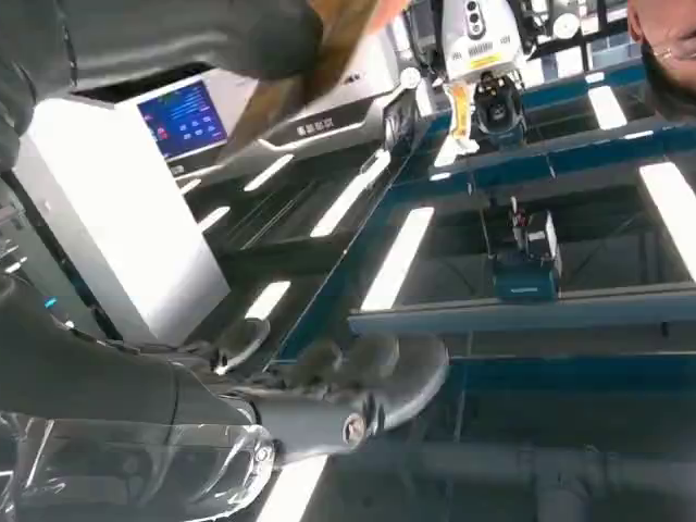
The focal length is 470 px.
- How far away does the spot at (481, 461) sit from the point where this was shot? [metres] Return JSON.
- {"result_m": 2.027}
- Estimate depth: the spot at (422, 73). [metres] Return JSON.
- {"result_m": 2.021}
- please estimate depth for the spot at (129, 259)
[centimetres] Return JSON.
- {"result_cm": 372.9}
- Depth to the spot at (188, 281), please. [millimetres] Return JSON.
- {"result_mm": 4239}
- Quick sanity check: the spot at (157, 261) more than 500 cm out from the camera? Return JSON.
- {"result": false}
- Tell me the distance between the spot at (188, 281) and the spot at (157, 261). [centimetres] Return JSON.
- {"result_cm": 37.7}
